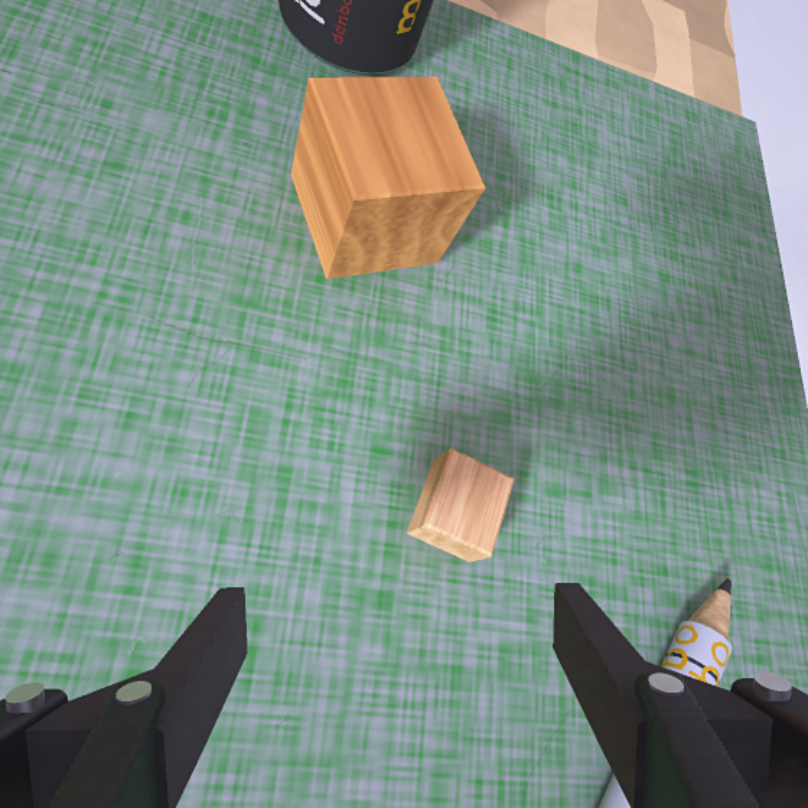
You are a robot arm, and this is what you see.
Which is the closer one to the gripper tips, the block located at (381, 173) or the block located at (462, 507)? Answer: the block located at (462, 507)
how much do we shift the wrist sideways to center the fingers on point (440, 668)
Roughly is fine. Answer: right by 13 mm
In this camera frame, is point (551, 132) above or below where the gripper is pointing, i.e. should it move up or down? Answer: up
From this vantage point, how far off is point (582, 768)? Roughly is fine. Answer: 192 mm
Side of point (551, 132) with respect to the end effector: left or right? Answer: right
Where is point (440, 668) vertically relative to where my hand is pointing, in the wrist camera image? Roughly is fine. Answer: down by 50 mm
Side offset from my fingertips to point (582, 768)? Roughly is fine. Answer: right by 60 mm
